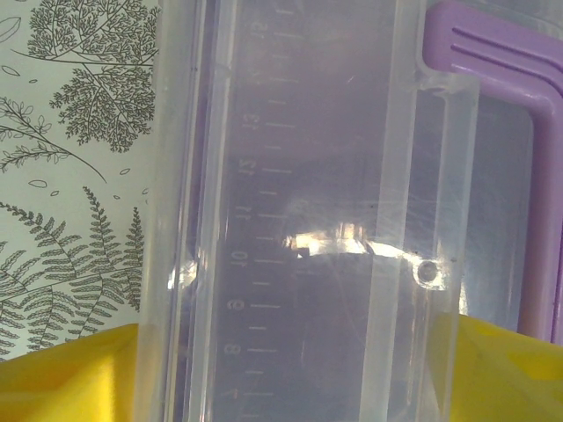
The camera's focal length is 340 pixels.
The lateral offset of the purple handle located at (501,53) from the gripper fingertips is 11.8 centimetres right.
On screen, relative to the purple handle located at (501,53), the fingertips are lower.
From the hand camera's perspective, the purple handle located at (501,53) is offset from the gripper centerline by 6.9 centimetres up.
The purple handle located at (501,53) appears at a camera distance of 18.8 centimetres.
